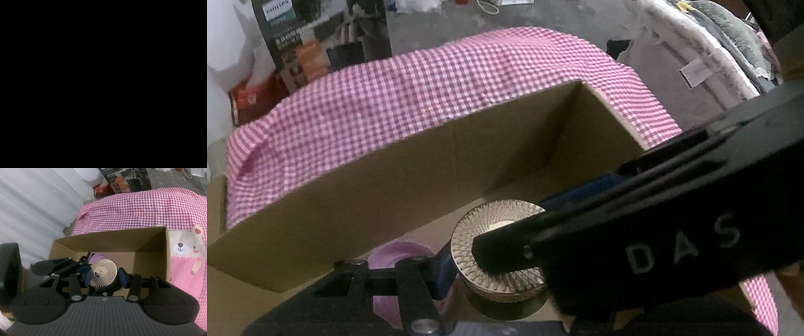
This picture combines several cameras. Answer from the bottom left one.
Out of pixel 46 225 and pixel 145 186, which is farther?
pixel 46 225

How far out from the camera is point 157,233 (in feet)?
0.530

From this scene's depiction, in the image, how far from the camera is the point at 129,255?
0.264 m

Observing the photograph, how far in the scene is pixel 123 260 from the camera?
0.883 ft

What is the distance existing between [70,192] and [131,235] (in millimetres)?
1312

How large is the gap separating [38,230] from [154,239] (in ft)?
3.883

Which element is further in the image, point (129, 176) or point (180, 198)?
point (129, 176)

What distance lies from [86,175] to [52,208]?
672 mm

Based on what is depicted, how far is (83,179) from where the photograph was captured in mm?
1022

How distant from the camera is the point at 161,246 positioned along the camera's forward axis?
20.0cm

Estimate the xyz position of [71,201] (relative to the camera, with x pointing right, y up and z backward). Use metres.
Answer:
(-0.458, 0.640, -1.145)

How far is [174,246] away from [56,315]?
11.00 inches

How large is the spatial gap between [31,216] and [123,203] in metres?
1.055

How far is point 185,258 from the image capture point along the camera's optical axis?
0.612 feet

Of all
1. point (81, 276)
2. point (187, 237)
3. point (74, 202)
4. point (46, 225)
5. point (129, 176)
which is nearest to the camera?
point (81, 276)

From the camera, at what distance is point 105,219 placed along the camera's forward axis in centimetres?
35.9

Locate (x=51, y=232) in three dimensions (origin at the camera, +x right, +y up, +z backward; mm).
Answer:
(-696, 197, -1099)

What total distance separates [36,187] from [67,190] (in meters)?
0.449

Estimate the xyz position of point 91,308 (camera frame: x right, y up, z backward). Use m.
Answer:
(-0.008, -0.035, -0.047)

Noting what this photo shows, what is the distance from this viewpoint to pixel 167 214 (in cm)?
24.0

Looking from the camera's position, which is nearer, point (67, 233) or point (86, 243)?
point (86, 243)

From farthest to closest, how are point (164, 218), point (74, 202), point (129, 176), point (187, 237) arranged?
point (74, 202) → point (129, 176) → point (164, 218) → point (187, 237)

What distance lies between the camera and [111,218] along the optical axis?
346mm
